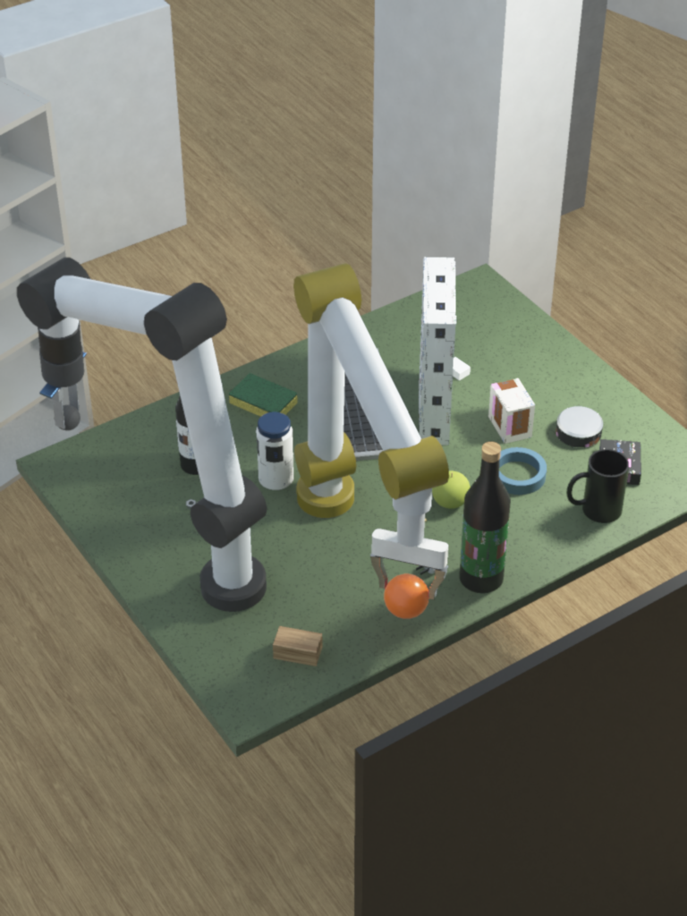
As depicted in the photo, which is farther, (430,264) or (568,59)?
(568,59)

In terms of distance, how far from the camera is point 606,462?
305.4 centimetres

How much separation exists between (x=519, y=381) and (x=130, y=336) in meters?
1.729

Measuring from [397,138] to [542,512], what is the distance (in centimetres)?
139.7

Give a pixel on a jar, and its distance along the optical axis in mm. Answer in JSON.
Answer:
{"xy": [275, 451], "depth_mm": 3051}

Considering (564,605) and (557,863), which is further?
(564,605)

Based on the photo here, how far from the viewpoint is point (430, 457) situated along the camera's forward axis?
2.659 m

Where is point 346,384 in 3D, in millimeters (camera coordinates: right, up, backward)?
(6, 141, -3312)

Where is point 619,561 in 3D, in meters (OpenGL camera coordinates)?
(0.648, -0.243, -4.071)

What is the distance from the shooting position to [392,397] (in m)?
2.693

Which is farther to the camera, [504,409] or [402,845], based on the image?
[504,409]

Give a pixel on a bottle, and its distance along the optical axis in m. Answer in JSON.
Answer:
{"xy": [485, 526], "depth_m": 2.830}

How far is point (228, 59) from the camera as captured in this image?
5.733 m

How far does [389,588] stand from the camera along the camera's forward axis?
9.183ft

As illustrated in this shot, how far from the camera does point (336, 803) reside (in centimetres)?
357.3

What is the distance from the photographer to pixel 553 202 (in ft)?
13.219

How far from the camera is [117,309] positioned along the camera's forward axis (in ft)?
8.725

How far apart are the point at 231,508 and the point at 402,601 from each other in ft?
1.028

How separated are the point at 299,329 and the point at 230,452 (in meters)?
2.002
